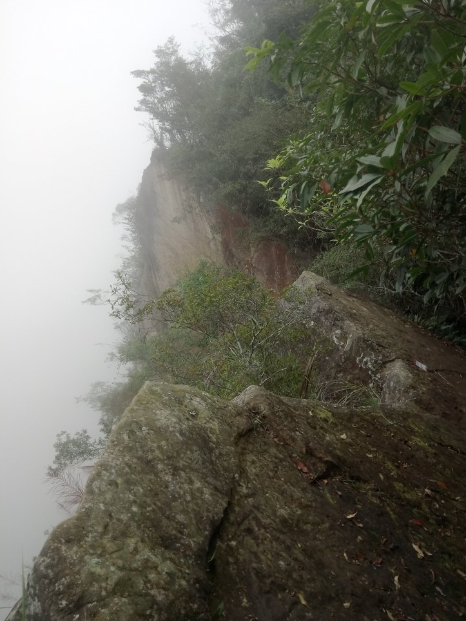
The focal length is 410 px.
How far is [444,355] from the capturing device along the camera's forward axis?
5388 millimetres

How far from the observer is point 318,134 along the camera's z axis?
392cm

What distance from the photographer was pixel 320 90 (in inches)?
119

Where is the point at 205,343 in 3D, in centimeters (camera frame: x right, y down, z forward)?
(-44, 51, 647)

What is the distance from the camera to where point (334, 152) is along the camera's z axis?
327 cm

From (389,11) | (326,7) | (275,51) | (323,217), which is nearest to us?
(389,11)

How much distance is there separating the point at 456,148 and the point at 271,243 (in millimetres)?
10637

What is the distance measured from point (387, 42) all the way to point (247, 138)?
10664 mm

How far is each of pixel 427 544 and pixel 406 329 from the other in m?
4.13

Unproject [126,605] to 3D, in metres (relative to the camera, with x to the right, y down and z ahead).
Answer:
(-0.40, 1.11, 1.55)

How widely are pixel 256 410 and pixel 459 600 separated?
144cm

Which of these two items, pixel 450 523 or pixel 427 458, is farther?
pixel 427 458

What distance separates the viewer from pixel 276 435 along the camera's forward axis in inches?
106

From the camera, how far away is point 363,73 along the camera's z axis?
2797 mm

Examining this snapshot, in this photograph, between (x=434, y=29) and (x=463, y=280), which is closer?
(x=434, y=29)

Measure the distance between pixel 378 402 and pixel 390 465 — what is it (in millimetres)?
1684

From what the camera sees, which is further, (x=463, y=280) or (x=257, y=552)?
(x=463, y=280)

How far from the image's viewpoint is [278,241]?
11.8 metres

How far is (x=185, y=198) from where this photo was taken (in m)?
16.2

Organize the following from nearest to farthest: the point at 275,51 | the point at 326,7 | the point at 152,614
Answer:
the point at 152,614 → the point at 326,7 → the point at 275,51

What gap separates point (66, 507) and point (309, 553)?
4327 millimetres

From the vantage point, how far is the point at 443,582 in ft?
6.80

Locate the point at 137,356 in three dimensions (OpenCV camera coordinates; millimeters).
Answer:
(-3291, 1585, 14075)
